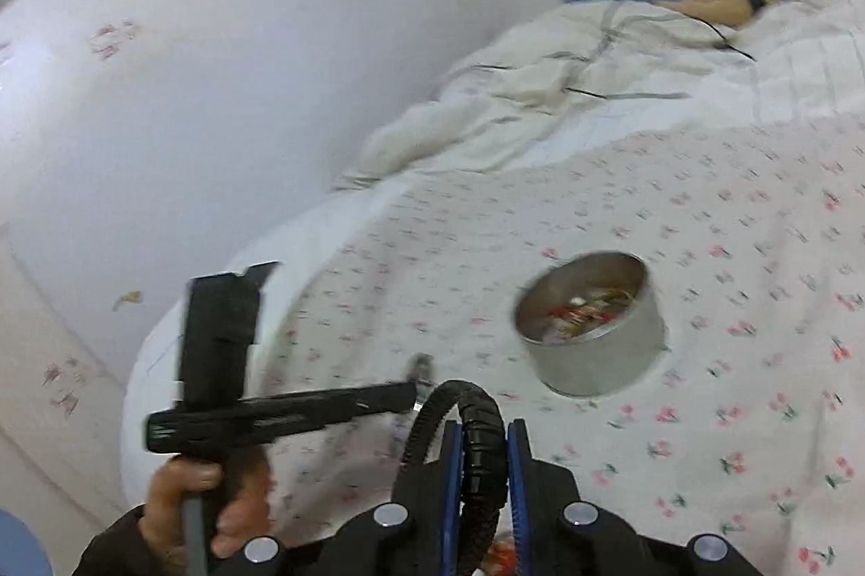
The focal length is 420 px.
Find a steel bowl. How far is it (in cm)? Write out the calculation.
Position in the image: (609, 357)
Endpoints: (528, 355), (653, 297)
Span in pixels = sqrt((653 - 528)**2 + (355 - 297)**2) = 138 px
Actual span ~ 8.8 cm
Depth = focal length * actual span / span in pixels = 420 * 8.8 / 138 = 26.8 cm
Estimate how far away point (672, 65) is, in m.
0.578
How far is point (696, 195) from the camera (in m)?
0.346
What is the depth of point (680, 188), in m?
0.365
